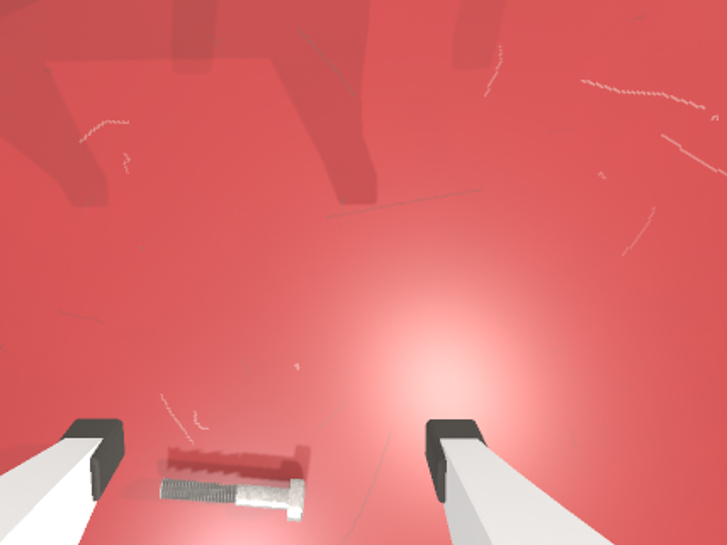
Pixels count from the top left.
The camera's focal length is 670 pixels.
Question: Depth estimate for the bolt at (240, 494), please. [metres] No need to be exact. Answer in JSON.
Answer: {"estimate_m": 0.19}

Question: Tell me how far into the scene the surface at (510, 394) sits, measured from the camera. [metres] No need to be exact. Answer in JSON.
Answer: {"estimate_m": 0.20}

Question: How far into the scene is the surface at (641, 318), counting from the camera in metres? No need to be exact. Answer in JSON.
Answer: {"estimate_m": 0.19}

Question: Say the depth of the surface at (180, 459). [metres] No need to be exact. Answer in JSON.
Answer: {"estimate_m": 0.20}

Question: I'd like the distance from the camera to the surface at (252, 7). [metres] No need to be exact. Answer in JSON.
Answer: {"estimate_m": 0.16}

